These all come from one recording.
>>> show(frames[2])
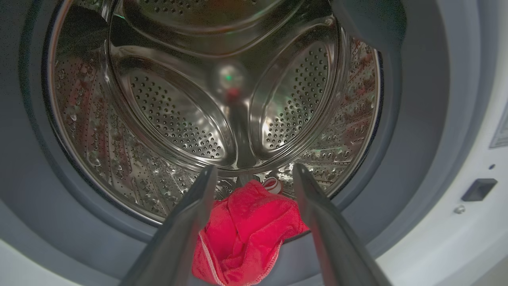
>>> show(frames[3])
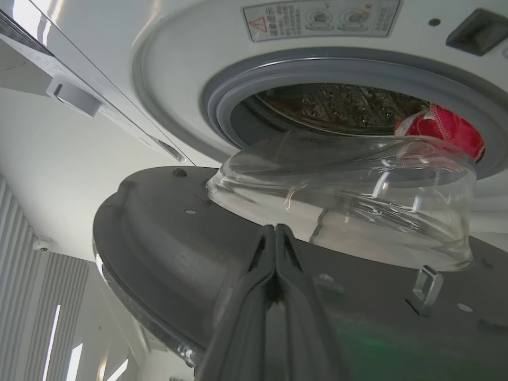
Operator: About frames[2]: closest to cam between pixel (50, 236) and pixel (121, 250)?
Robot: pixel (50, 236)
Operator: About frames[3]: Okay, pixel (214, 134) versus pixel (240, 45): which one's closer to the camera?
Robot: pixel (240, 45)
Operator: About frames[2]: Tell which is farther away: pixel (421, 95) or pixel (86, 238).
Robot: pixel (86, 238)
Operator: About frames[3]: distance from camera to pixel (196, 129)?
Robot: 31.9 cm
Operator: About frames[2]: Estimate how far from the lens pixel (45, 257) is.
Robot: 15.1 cm
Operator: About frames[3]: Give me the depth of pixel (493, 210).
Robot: 31.9 cm
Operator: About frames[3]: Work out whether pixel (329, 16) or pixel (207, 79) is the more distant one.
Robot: pixel (207, 79)
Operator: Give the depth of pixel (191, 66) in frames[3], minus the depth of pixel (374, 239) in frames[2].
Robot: 3.9 cm
